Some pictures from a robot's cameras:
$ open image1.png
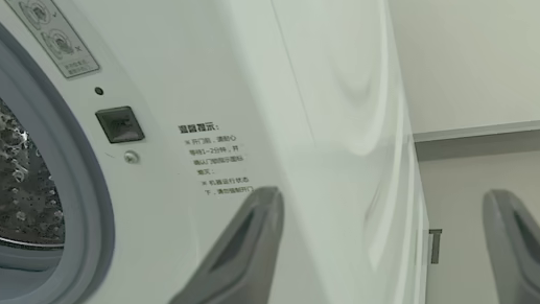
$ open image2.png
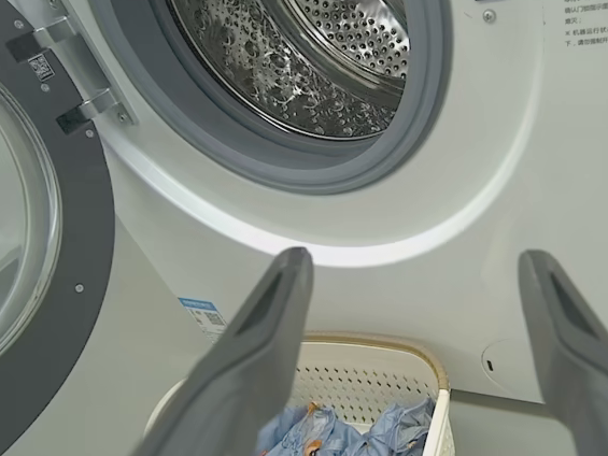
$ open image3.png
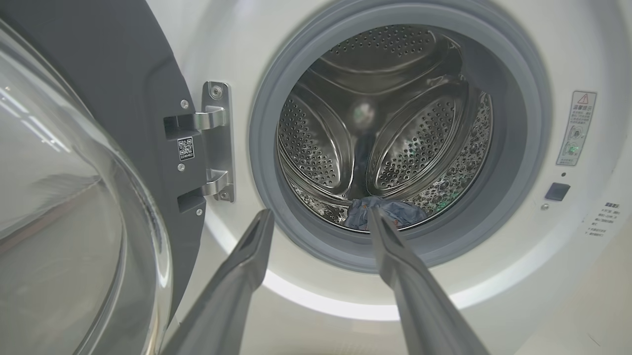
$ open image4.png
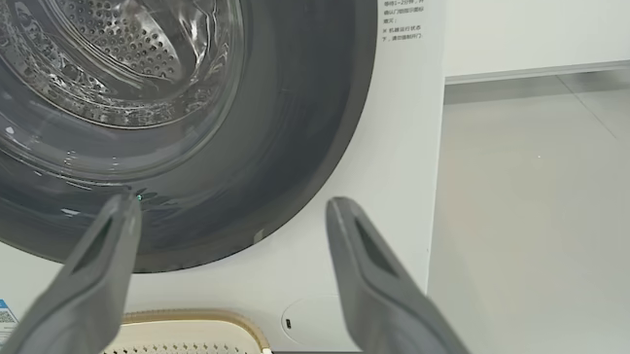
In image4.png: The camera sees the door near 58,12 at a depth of 13.9 inches.
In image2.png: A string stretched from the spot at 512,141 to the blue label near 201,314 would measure 19.1 inches.
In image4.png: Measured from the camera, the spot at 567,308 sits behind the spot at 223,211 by 10.3 inches.
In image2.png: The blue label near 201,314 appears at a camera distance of 28.1 inches.
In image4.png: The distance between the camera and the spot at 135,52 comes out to 14.8 inches.
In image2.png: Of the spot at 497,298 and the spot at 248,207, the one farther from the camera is the spot at 248,207.
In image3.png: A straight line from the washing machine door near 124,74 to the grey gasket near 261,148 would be 4.8 inches long.
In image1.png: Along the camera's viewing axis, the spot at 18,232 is 20.3 inches out.
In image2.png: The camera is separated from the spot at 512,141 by 13.9 inches.
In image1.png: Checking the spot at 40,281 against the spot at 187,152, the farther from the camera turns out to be the spot at 40,281.
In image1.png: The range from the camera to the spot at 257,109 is 9.9 inches.
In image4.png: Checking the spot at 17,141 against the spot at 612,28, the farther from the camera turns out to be the spot at 612,28.
